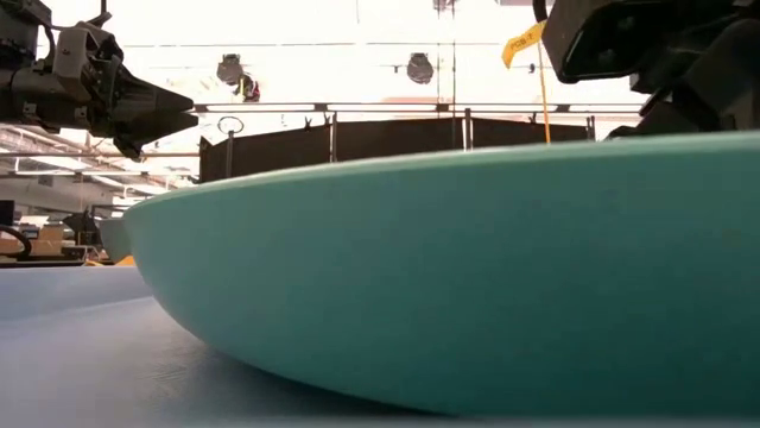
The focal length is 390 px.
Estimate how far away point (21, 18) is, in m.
0.388
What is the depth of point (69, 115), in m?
0.389
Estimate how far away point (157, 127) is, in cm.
44.6
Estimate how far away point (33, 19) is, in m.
0.401
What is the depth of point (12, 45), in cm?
38.7
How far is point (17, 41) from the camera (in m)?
0.384
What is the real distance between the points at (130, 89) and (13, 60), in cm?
12.1
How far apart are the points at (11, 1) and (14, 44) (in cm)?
4.1
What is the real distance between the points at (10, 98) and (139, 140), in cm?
11.1
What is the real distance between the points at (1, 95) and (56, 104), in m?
0.043
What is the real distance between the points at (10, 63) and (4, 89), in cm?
5.6
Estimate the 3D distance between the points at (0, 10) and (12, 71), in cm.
6.2
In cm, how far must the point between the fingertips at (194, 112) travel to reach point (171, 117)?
3.4
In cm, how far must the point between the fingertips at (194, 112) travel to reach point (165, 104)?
3.7
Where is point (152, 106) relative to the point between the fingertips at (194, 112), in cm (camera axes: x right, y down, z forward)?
-2.2, 0.5, -4.3
